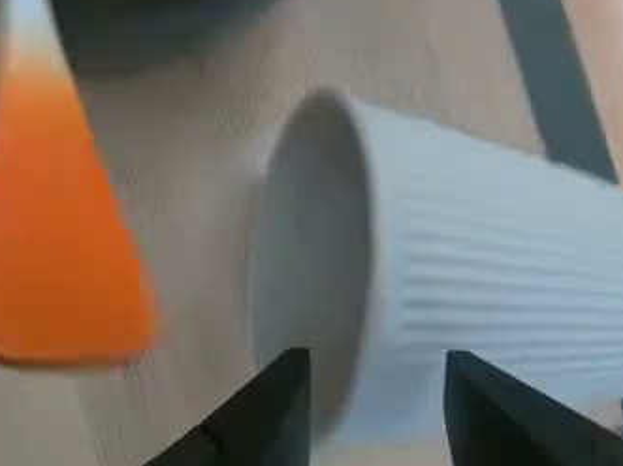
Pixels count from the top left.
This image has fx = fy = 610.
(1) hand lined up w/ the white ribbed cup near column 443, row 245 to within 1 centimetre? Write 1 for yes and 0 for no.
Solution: 0
